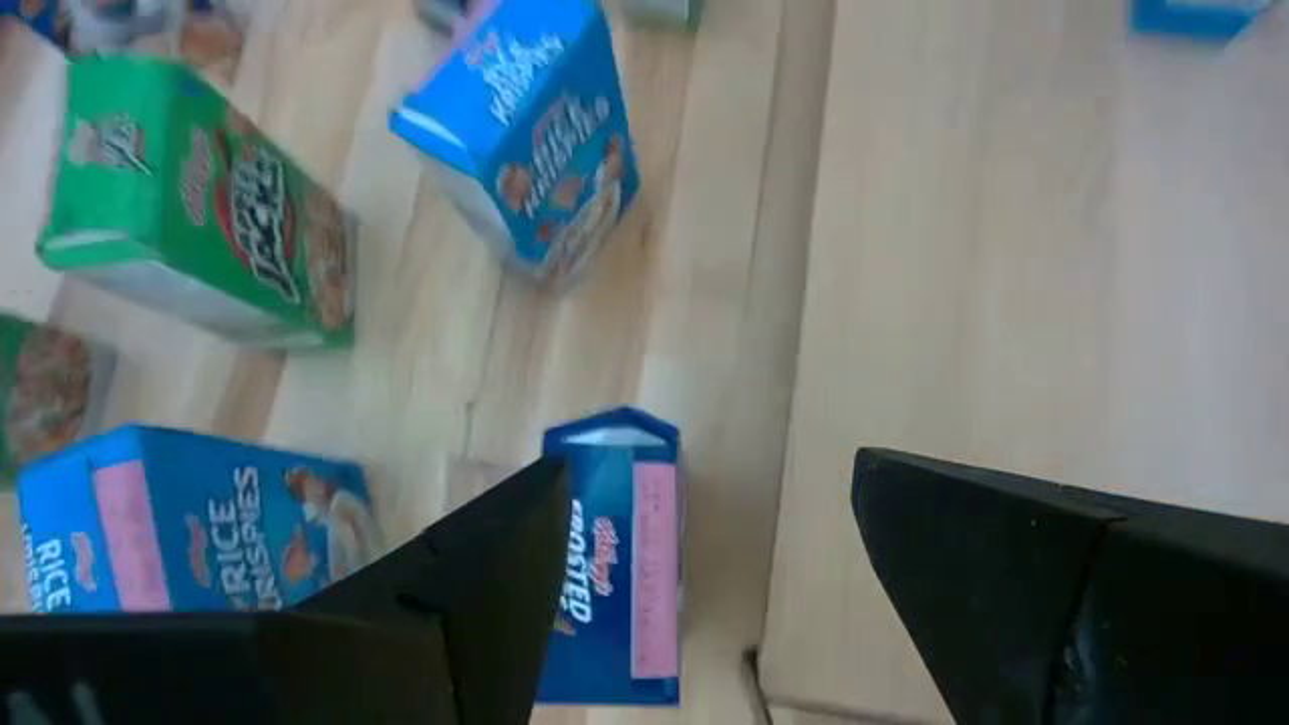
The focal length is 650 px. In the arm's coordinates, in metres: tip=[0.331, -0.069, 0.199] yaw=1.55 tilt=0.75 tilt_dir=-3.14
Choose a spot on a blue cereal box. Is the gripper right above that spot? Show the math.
Blue cereal box: pixel (617, 554)
Going straight down, the gripper lands at: (683, 583)
Error right in the picture ≈ -0.021 m
Error up in the picture ≈ -0.003 m
Picture right, in the arm's axes = (cos(yaw), sin(yaw)) = (cos(1.55), sin(1.55)) = (0.021, 1.000)
Picture up, in the arm's axes = (-sin(yaw), cos(yaw)) = (-1.000, 0.021)
Move = error right · picture right + error up · picture up = -0.021 · (0.021, 1.000) + (-0.003) · (-1.000, 0.021) = (0.003, -0.021) m
Target = tip + move = (0.331, -0.069) + (0.003, -0.021) = (0.334, -0.090) m
Length of the move = √(0.003² + (-0.021)²) = 0.021 m
Lined up (within 0.02 m)? 0.021 ≥ 0.02, so no
